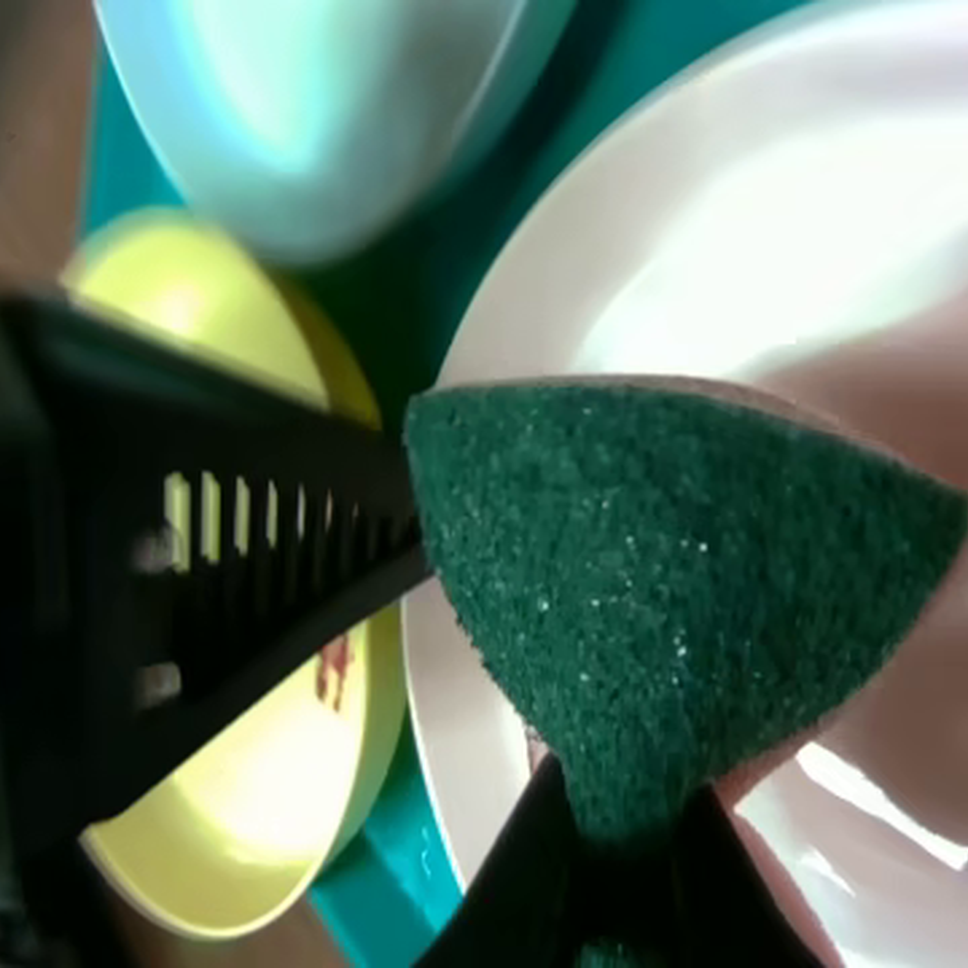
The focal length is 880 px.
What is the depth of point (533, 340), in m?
0.154
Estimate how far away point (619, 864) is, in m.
0.075
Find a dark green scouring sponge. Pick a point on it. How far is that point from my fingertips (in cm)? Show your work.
Where the fingertips would meet: at (614, 801), depth: about 9.5 cm
Dark green scouring sponge: at (692, 552), depth: about 7.9 cm
Ahead = object depth - fingertip depth = 7.9 - 9.5 = -1.6 cm
Right of the fingertips: about 0.7 cm
Down from the fingertips: about -2.8 cm
Distance = sqrt(ahead^2 + right^2 + down^2) = sqrt((-1.6)^2 + 0.7^2 + (-2.8)^2) = 3.3 cm
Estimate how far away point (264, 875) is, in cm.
21.5
